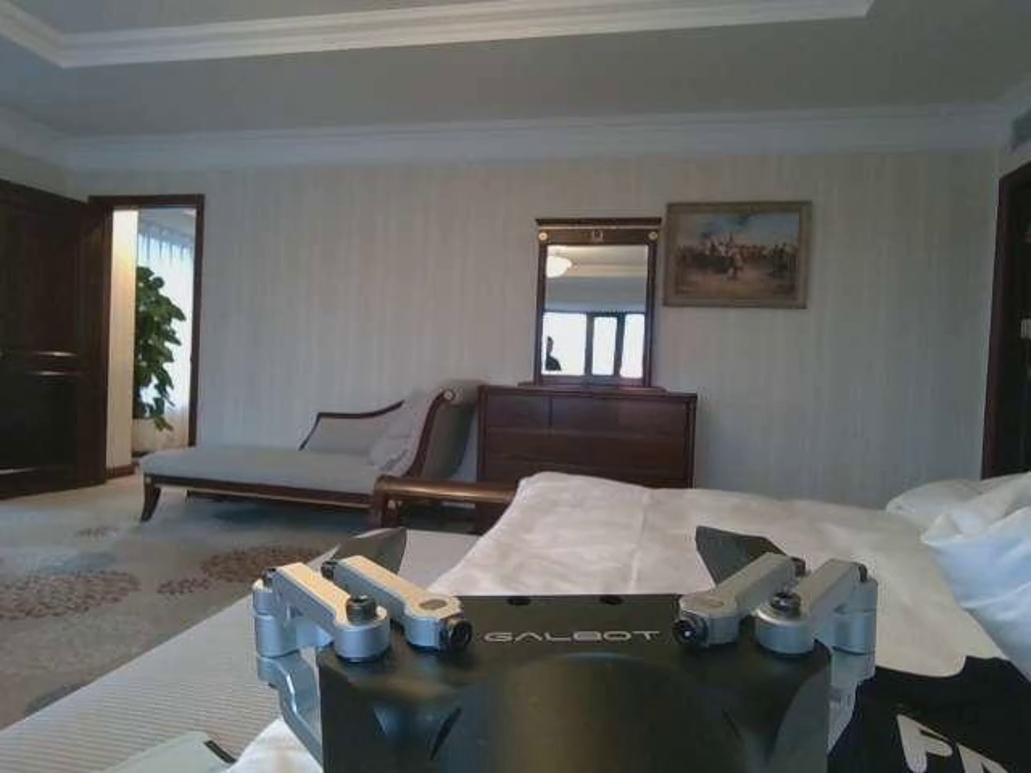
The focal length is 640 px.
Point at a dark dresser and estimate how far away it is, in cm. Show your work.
Location: (632, 435)
Edge pixels: (479, 432), (693, 439)
Size in the image = √((693 − 479)² + (439 − 432)²) = 214 px
Actual size ≈ 112.1 cm
Distance = focal length × actual size ÷ size in the image = 640 × 112.1 ÷ 214 = 335.3 cm
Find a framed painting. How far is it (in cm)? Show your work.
Location: (735, 253)
Edge pixels: (664, 254), (807, 254)
Size in the image = 807 − 664 = 143 px
Actual size ≈ 78.8 cm
Distance = focal length × actual size ÷ size in the image = 640 × 78.8 ÷ 143 = 352.7 cm
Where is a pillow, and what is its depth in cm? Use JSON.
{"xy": [978, 540], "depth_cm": 50.6}
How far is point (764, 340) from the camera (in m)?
3.60
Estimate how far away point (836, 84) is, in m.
3.18
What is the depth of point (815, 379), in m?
3.55
